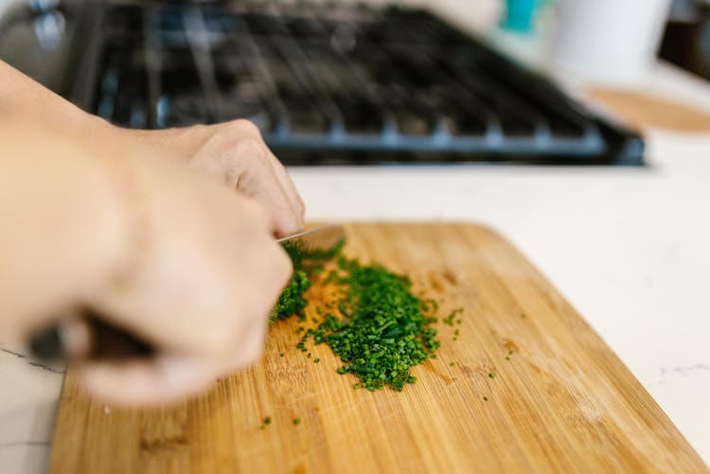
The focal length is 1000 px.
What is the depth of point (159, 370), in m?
0.546
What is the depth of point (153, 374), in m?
0.546
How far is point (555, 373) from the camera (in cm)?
82.3
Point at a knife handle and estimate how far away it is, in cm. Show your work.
Position in the image: (97, 341)
Opposite edges: (30, 339), (154, 348)
Span in the image = sqrt((154 - 30)^2 + (348 - 339)^2) = 124 px
Physical span ≈ 6.8 cm
Distance = focal length * physical span / span in the image = 1000 * 6.8 / 124 = 54.8 cm
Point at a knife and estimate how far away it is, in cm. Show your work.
Position in the image: (129, 342)
Opposite edges: (35, 356), (345, 234)
Span in the image = sqrt((345 - 35)^2 + (356 - 234)^2) = 333 px
Physical span ≈ 18.4 cm
Distance = focal length * physical span / span in the image = 1000 * 18.4 / 333 = 55.3 cm
